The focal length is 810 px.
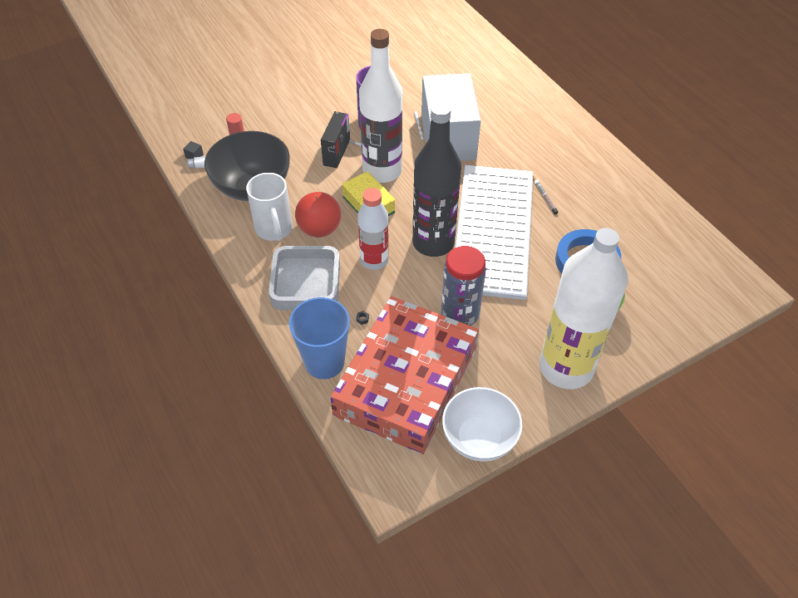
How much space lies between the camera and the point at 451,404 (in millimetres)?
1204

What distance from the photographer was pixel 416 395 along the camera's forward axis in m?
1.19

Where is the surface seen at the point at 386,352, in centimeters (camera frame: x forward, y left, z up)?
(123.4, 1.8, -8.2)

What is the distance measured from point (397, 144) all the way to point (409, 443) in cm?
57.4

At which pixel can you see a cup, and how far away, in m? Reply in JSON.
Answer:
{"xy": [321, 330], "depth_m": 1.278}

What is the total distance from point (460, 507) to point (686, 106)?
1.75 meters

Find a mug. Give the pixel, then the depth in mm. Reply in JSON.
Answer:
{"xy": [269, 212], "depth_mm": 1388}

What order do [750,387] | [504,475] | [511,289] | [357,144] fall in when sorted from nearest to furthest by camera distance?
[511,289] → [357,144] → [504,475] → [750,387]

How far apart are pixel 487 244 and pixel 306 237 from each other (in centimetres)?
32.4

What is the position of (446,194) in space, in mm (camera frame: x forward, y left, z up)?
(1305, -77, 169)

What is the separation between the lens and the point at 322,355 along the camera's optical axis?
1.20m

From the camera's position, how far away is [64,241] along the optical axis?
2506 millimetres

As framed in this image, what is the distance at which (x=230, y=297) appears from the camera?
2376 millimetres

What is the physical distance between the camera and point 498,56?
5.800 feet

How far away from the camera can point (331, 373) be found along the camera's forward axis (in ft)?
4.14

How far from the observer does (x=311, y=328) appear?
126.8 cm

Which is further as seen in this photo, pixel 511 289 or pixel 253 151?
pixel 253 151

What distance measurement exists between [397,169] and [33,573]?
128.4cm

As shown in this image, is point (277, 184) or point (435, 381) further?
point (277, 184)
